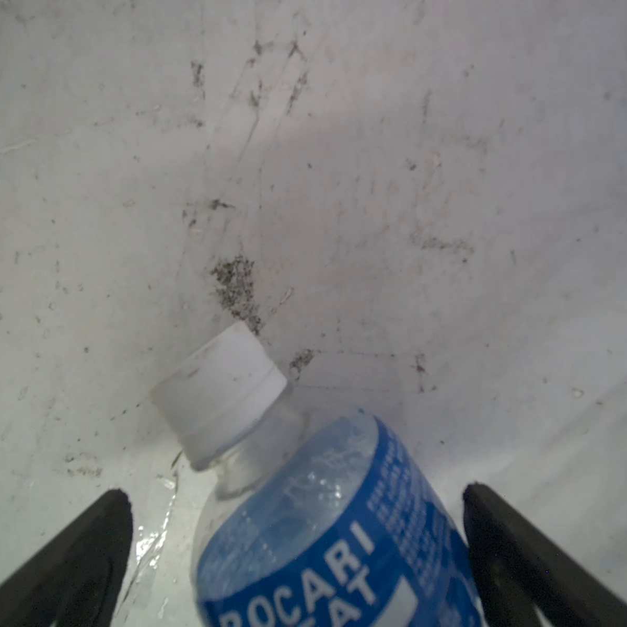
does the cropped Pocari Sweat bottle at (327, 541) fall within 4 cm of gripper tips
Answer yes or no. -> Yes.
